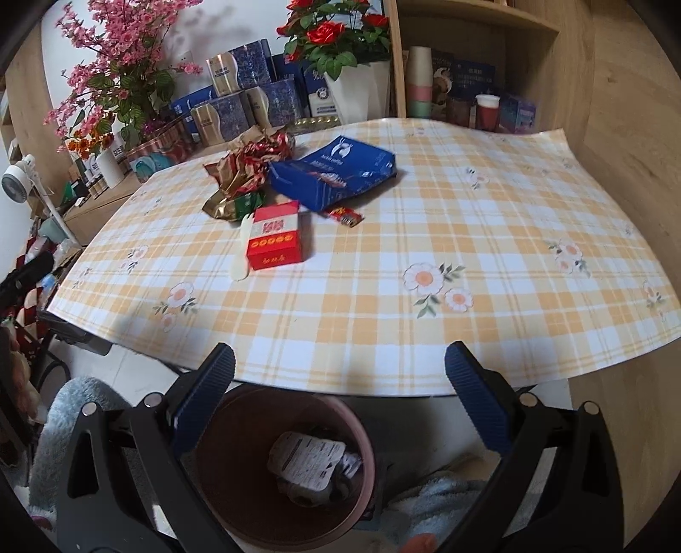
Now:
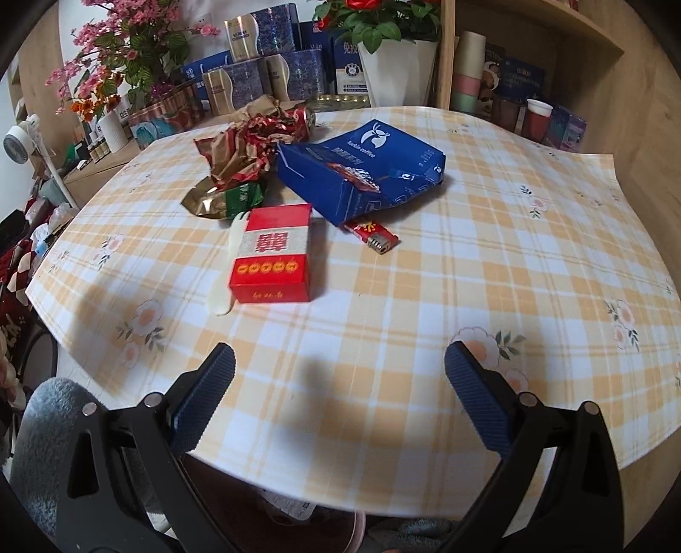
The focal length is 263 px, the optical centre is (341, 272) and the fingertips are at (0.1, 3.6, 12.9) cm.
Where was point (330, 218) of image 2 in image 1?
[312, 208]
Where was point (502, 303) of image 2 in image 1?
[444, 247]
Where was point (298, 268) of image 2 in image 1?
[293, 238]
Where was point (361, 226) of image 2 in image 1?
[335, 211]
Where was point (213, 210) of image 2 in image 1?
[226, 213]
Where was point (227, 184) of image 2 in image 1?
[234, 195]
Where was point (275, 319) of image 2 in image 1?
[280, 275]
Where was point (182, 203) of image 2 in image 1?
[202, 210]
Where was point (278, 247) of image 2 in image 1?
[278, 228]
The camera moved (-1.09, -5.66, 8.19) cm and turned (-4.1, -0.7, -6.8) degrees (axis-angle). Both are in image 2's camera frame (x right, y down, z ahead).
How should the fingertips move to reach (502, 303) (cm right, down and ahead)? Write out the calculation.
Match in image 1: (444, 247)
Lens distortion: too large to triangulate
Estimated depth ≈ 17.8 cm
Right of the camera ≈ 12.7 cm
Down from the camera ≈ 2.4 cm
From the fingertips = (right, down, depth) - fingertips = (12.7, 2.4, 17.8) - (0.1, 3.6, 12.9) = (12.6, -1.2, 4.9) cm
Would the fingertips close on that exact spot? no
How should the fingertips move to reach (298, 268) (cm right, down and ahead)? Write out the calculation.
Match in image 1: (293, 238)
Lens distortion: small
With the camera's turn undone = (293, 238) rotated by (4.1, 0.7, 6.8) degrees = (301, 213)
Shift in y = 213 - 268 = -55 px
Pixels from centre = 213 - 272 = -59 px
Depth = (focal length · move down - pixels from centre · move ahead) / shift = (263 · (-5.66) - (-59) · 8.19) / (-55) = (-1488.58 - (-483.21)) / (-55) = -1005.37 / (-55) = 18.3 cm
Right of the camera = (x - centre x) · depth / focal length = (298 - 341) · 18.3 / 263 = -3.0 cm
Down from the camera = (y - centre y) · depth / focal length = (268 - 272) · 18.3 / 263 = -0.3 cm
From the fingertips = (right, down, depth) - fingertips = (-3.0, -0.3, 18.3) - (0.1, 3.6, 12.9) = (-3.1, -3.9, 5.4) cm
Would the fingertips close on that exact spot? no
